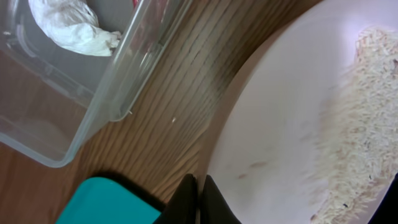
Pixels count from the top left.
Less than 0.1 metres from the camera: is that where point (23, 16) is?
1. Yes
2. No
2
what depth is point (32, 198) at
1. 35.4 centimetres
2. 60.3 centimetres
1
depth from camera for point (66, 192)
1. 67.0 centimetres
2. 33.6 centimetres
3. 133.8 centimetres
2
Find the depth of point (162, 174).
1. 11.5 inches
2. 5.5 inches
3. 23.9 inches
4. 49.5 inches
1
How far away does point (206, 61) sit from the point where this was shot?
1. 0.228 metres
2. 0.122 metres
1
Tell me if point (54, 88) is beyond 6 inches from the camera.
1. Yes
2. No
1
